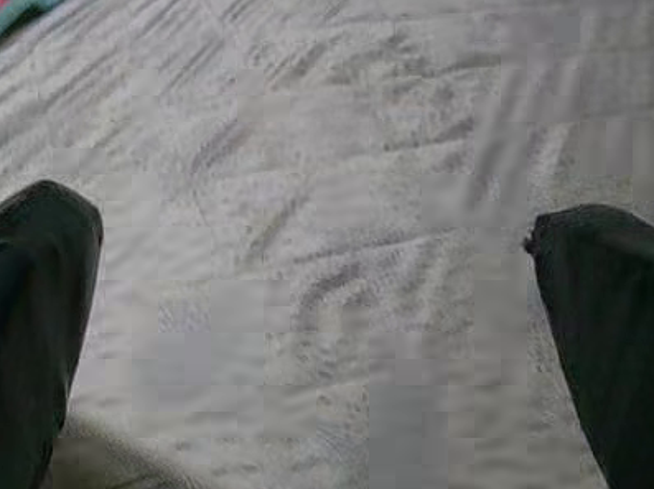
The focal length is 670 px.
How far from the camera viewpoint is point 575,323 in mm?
95

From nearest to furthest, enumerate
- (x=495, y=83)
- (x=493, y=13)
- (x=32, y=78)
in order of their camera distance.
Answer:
(x=32, y=78)
(x=495, y=83)
(x=493, y=13)

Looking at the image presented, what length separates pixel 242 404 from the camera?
1.416 ft

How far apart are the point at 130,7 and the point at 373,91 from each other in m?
0.27

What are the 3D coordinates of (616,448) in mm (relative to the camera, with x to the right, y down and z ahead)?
(34, 24, 86)

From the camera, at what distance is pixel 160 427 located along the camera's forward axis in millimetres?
414

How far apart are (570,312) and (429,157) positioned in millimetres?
522

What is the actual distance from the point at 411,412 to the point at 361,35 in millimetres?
423

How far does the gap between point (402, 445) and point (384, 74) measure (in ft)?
1.25

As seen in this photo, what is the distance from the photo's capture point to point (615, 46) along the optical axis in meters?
0.79

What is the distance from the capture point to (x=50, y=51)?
61.5 centimetres

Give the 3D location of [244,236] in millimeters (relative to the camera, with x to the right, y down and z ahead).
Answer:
(-64, -6, 514)

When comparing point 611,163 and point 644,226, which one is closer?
point 644,226

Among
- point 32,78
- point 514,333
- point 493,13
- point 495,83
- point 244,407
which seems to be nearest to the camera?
point 244,407

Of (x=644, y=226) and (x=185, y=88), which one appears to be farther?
(x=185, y=88)

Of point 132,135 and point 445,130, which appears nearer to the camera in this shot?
point 132,135

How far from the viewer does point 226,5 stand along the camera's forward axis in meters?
0.71

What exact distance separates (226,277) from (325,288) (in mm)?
73

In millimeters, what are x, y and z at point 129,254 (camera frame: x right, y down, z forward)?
(-146, 8, 486)

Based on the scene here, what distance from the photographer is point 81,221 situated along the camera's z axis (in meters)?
0.09

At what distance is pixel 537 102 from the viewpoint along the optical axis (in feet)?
2.26

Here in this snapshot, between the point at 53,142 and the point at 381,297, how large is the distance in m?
0.30

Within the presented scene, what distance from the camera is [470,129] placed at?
64.4 centimetres
